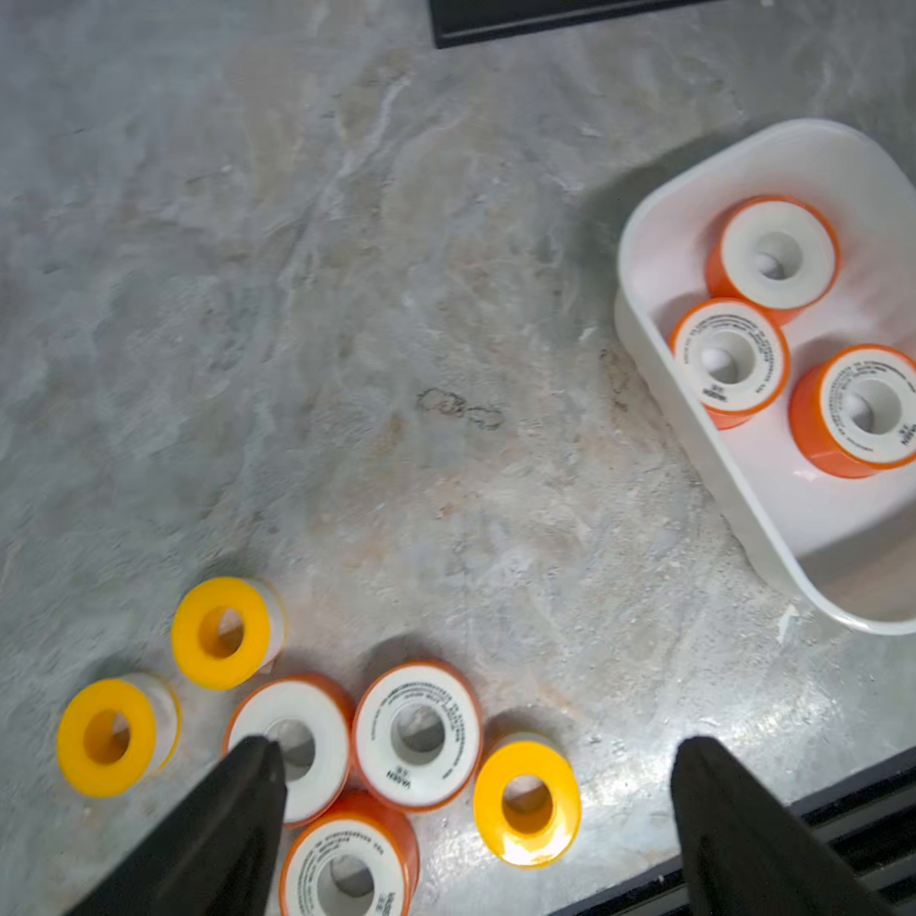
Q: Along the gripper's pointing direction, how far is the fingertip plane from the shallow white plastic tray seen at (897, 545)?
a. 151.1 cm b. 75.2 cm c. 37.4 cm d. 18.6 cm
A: d. 18.6 cm
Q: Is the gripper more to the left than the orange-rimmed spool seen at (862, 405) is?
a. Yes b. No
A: a. Yes
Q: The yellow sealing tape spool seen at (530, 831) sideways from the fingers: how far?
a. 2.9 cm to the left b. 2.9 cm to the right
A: b. 2.9 cm to the right
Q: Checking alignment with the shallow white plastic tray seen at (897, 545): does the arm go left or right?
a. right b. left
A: a. right
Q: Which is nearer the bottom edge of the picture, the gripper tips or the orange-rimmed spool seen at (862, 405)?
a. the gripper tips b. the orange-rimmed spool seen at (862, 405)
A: a. the gripper tips
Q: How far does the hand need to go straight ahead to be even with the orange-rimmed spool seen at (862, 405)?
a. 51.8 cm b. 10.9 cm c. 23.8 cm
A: c. 23.8 cm
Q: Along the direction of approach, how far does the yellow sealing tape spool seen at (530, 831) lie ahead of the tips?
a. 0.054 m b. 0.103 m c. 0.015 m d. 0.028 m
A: b. 0.103 m
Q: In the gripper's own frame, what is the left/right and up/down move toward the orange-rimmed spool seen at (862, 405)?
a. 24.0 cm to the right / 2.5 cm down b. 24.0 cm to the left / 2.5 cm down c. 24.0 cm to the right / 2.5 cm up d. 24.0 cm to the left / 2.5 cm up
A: a. 24.0 cm to the right / 2.5 cm down
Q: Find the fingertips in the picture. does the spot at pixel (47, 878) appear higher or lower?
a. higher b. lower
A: b. lower
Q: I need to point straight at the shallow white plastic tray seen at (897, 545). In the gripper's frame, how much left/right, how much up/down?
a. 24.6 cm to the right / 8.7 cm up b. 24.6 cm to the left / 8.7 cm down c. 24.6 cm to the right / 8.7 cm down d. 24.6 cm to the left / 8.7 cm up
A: c. 24.6 cm to the right / 8.7 cm down
